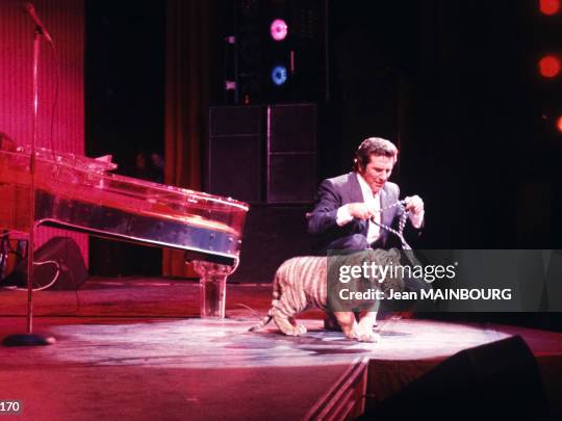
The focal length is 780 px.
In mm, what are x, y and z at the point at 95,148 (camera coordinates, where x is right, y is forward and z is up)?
(-2534, 10565, 852)

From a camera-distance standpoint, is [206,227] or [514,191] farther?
[514,191]

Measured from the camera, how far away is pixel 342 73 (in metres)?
6.78

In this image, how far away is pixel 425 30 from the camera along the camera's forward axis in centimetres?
654

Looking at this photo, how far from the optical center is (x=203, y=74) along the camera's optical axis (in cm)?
995

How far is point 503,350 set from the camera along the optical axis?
151 centimetres

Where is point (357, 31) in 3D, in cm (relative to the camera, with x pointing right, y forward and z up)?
(68, 696, 160)

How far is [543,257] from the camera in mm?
5167

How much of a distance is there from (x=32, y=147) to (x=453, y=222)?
10.8 ft

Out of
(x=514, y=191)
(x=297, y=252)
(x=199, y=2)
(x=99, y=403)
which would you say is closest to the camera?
(x=99, y=403)

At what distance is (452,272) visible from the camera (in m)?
6.00

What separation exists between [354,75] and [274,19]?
82.1 inches

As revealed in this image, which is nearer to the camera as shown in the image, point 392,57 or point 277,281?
point 277,281

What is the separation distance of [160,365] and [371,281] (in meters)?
1.29

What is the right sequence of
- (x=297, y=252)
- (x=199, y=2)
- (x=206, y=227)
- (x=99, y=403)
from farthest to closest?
(x=199, y=2)
(x=297, y=252)
(x=206, y=227)
(x=99, y=403)

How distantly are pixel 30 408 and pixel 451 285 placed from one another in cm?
425

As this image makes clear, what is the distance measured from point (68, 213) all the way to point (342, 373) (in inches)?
64.2

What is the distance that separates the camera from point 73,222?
12.4 feet

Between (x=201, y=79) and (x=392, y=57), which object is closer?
(x=392, y=57)

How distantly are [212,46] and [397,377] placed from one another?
7408 millimetres

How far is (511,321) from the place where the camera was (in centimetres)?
525

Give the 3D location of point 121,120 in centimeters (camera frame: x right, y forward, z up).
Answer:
(-215, 1045, 122)

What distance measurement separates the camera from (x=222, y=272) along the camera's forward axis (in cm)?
542
